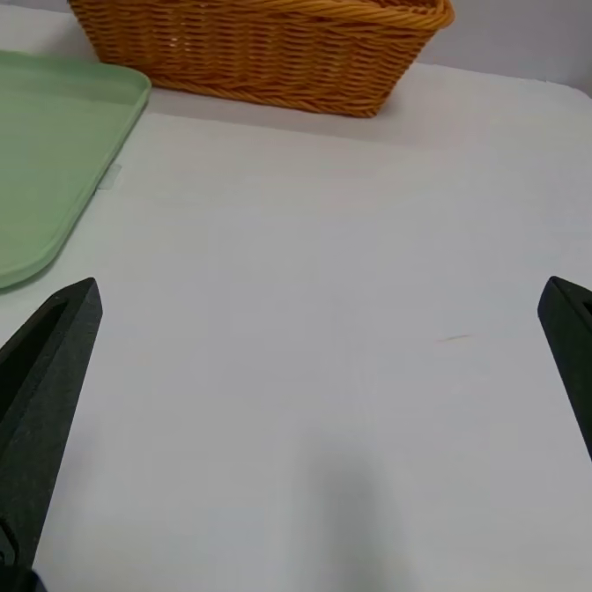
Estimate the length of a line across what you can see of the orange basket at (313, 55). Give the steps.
Physical size ~ 23.7 cm
Edges: (99, 58), (414, 58)
Size in the image = 414 - 99 = 315 px
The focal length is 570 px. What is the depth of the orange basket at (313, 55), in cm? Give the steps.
Distance = focal length * physical size / size in the image = 570 * 23.7 / 315 = 42.9 cm
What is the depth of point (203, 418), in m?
0.22
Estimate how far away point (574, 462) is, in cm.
22.7
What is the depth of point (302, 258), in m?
0.30
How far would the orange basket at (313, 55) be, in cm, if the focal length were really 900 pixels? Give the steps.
Distance = focal length * physical size / size in the image = 900 * 23.7 / 315 = 67.7 cm
